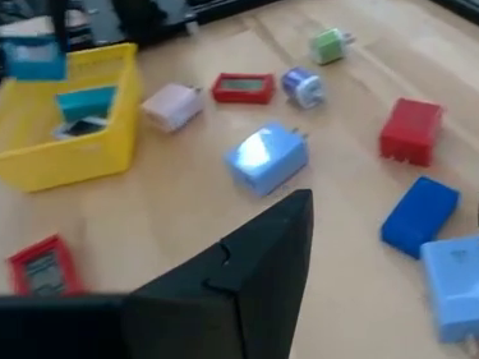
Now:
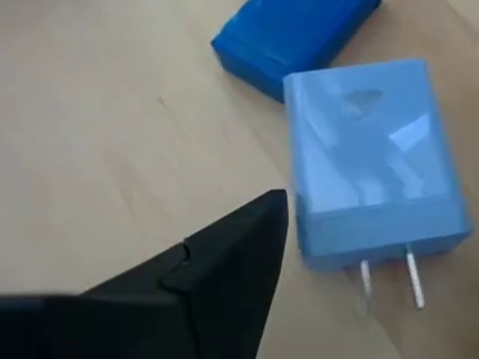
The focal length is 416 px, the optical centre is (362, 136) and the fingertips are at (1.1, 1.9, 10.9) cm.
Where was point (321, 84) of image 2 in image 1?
[438, 248]
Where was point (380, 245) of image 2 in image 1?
[474, 319]
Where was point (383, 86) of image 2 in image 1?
[467, 248]
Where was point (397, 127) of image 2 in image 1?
[476, 267]
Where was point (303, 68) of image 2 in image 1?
[427, 240]
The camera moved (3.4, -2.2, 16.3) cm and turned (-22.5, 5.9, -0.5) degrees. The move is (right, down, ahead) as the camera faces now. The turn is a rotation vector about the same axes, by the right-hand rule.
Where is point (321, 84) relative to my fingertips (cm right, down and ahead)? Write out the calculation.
In image 1: (438, 248)
Lens distortion: small
Corrected for the turn = (438, 248) rotated by (22.5, -5.9, 0.5) degrees = (392, 82)
Shift in x = 392 - 321 = 71 px
Pixels from centre = 392 - 362 = 30 px
Depth = (focal length · move right - pixels from centre · move ahead) / shift = (416 · 3.4 - 30 · 16.3) / 71 = (1414.4 - 489) / 71 = 925.4 / 71 = 13.0 cm
Right of the camera = (x - centre x) · depth / focal length = (321 - 362) · 13.0 / 416 = -1.3 cm
Down from the camera = (y - centre y) · depth / focal length = (84 - 136) · 13.0 / 416 = -1.6 cm
From the fingertips = (right, down, depth) - fingertips = (-1.3, -1.6, 13.0) - (1.1, 1.9, 10.9) = (-2.4, -3.5, 2.1) cm
Between the fingers? no
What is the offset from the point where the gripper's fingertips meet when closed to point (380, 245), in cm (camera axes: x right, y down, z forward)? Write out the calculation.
In image 1: (474, 319)
Lens distortion: small
Corrected for the turn = (474, 319) rotated by (22.5, -5.9, 0.5) degrees = (421, 144)
Shift in y = 144 - 245 = -101 px
Pixels from centre = 144 - 136 = 8 px
Depth = (focal length · move down - pixels from centre · move ahead) / shift = (416 · (-2.2) - 8 · 16.3) / (-101) = (-915.2 - 130.4) / (-101) = -1045.6 / (-101) = 10.4 cm
Right of the camera = (x - centre x) · depth / focal length = (380 - 362) · 10.4 / 416 = 0.5 cm
Down from the camera = (y - centre y) · depth / focal length = (245 - 136) · 10.4 / 416 = 2.7 cm
From the fingertips = (right, down, depth) - fingertips = (0.5, 2.7, 10.4) - (1.1, 1.9, 10.9) = (-0.6, 0.8, -0.5) cm
Between the fingers? yes
